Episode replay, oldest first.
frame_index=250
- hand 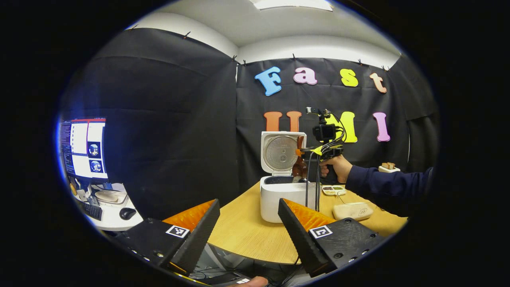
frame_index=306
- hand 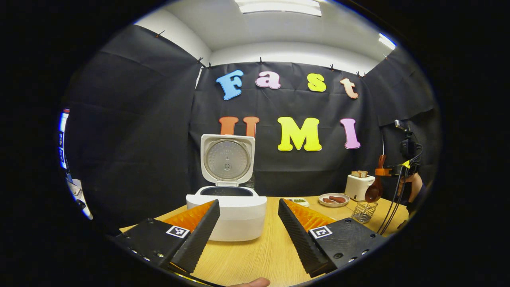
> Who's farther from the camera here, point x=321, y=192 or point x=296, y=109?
point x=296, y=109
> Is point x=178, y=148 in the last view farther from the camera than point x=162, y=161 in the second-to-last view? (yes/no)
yes
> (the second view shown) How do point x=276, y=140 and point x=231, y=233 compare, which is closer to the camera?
point x=231, y=233
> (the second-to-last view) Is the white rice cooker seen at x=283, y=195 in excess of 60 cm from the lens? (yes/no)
no
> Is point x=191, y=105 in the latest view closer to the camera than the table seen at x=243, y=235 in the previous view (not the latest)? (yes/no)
no
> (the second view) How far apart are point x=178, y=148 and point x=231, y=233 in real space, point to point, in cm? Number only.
76.5
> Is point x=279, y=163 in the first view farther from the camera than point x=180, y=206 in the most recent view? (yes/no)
no
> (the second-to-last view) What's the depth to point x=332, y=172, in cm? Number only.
34.5
